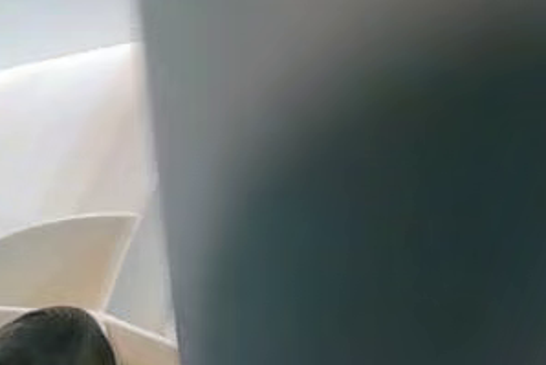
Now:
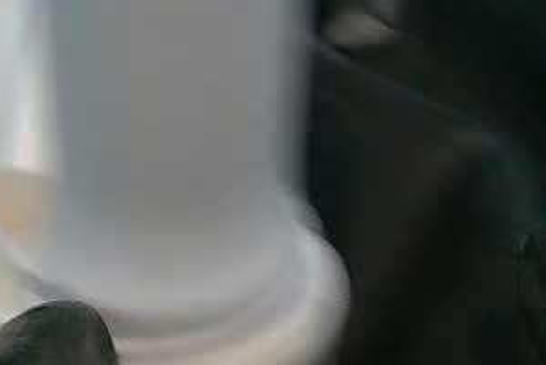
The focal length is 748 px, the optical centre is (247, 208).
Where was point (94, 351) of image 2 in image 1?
on the gripper
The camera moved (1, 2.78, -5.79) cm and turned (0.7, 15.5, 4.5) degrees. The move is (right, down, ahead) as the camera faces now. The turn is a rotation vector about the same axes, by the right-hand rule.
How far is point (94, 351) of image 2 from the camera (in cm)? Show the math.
In image 1: it moves with the camera, so can't triangulate
Depth ≈ 8.9 cm
